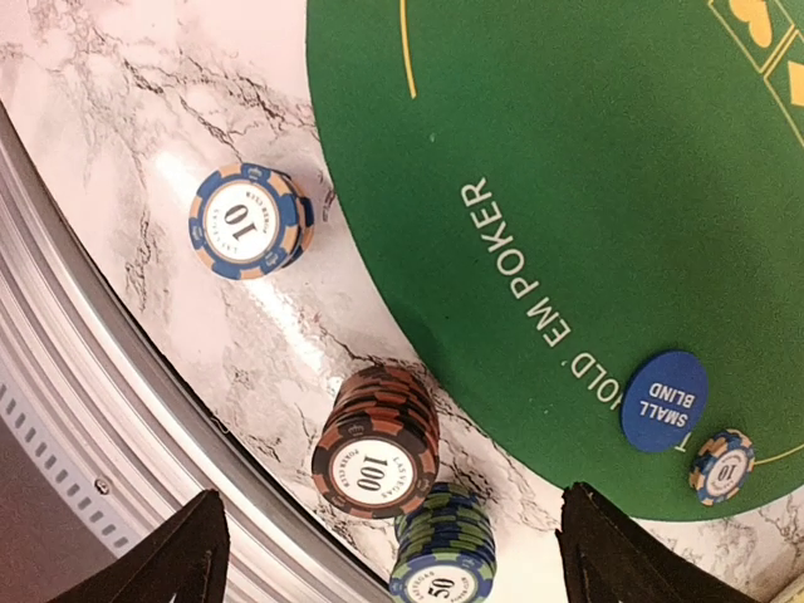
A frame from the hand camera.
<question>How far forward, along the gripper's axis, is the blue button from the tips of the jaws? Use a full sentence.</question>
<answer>The remaining forward travel before the fingers are even with the blue button is 6.4 cm.</answer>
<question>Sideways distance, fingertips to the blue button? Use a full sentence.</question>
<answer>With respect to the gripper tips, the lateral displacement of the blue button is 12.1 cm to the right.</answer>
